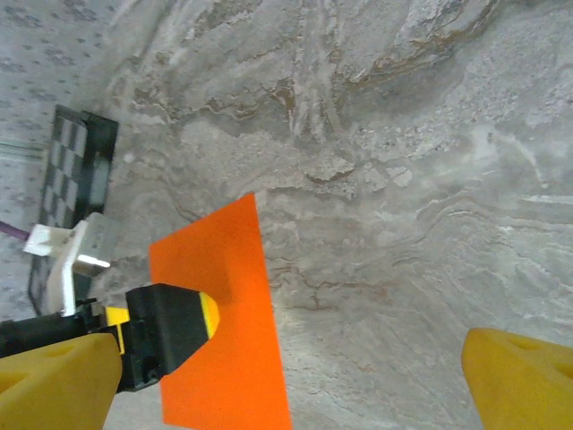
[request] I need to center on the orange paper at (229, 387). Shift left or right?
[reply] Going by the photo, left.
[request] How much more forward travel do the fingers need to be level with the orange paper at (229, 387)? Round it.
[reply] 14 cm ahead.
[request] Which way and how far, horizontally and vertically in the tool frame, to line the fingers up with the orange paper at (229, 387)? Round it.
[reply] Go 5 cm to the left and 19 cm down.
